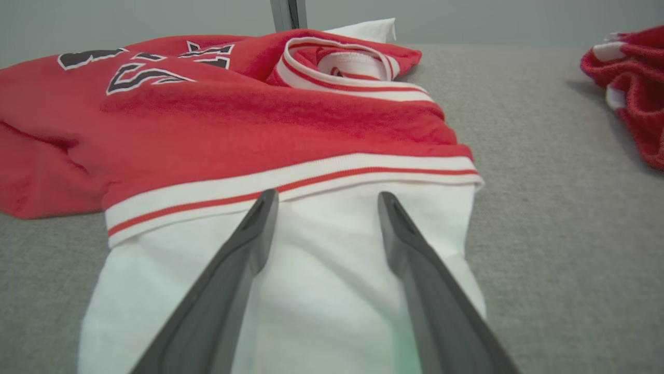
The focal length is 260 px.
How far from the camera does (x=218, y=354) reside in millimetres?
57

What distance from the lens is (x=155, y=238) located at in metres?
0.103

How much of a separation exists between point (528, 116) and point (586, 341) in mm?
135

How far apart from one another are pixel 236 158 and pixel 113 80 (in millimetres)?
111

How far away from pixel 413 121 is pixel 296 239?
0.292 ft

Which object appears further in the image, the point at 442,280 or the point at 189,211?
the point at 189,211

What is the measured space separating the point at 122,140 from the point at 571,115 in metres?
0.275

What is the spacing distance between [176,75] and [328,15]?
47.0 cm

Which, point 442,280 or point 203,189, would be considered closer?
point 442,280

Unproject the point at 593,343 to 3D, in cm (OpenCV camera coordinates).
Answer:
(8.8, 5.3, 8.0)

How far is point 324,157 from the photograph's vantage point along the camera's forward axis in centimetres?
12.7

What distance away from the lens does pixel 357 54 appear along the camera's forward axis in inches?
6.91

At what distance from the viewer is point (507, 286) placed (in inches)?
3.68

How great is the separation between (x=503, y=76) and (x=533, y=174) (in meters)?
0.122

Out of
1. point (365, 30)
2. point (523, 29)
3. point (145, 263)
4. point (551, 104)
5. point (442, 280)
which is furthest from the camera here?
point (523, 29)

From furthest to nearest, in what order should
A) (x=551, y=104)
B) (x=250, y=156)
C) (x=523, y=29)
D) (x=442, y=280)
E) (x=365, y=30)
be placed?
(x=523, y=29) > (x=365, y=30) > (x=551, y=104) > (x=250, y=156) > (x=442, y=280)

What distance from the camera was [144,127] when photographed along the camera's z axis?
0.140 metres

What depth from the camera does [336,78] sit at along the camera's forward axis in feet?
0.500

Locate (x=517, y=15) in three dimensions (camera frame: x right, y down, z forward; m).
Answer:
(0.361, -0.328, 0.475)

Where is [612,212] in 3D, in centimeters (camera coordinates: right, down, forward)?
(13.2, 1.3, 11.3)

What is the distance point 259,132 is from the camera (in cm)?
13.8

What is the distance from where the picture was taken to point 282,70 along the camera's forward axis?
6.52 inches

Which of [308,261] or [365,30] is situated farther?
[365,30]
